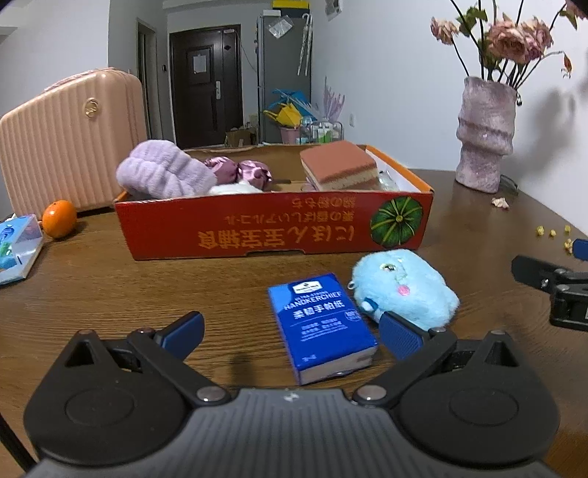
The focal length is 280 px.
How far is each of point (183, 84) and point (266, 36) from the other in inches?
87.25

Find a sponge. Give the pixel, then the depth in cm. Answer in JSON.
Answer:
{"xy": [338, 166], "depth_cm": 29.8}

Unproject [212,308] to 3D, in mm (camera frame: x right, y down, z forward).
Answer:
(-67, 52, 219)

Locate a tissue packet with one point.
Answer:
[17, 246]

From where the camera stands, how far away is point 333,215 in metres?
0.26

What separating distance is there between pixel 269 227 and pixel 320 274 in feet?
0.22

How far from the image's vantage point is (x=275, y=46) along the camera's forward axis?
231.9 centimetres

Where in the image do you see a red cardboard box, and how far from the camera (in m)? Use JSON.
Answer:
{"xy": [276, 230], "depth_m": 0.264}

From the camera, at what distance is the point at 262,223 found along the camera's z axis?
259 mm

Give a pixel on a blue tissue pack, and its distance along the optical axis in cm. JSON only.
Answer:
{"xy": [321, 324], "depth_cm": 17.1}

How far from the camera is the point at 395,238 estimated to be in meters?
0.28

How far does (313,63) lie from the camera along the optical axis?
2385 millimetres

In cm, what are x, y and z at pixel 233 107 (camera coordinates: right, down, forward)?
(-99.7, -234.3, 415.0)

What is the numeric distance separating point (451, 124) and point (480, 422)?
1.05 meters

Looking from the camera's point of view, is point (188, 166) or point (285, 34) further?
point (285, 34)

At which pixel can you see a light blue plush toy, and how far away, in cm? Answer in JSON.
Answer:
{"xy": [402, 289], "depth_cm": 18.3}

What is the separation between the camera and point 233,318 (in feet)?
0.69

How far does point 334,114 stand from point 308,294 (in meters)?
2.19

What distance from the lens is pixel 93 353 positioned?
0.228ft

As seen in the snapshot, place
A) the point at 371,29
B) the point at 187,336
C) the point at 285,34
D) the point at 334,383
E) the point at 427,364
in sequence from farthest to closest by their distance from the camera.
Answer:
the point at 285,34 > the point at 371,29 > the point at 334,383 > the point at 187,336 > the point at 427,364

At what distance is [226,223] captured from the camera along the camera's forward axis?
255mm

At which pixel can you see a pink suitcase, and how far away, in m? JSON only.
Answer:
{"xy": [70, 136], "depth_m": 0.305}

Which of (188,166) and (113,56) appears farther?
(113,56)
